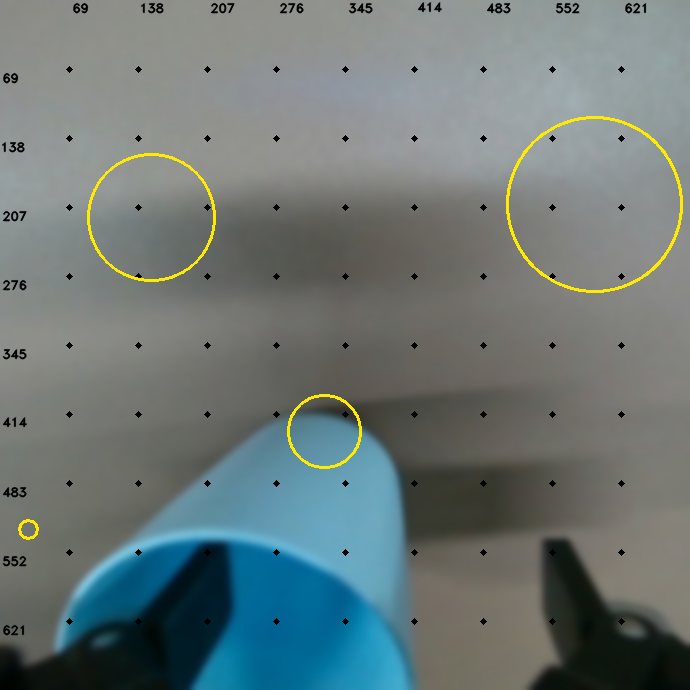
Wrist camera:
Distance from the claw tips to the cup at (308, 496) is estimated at 4.1 centimeters.
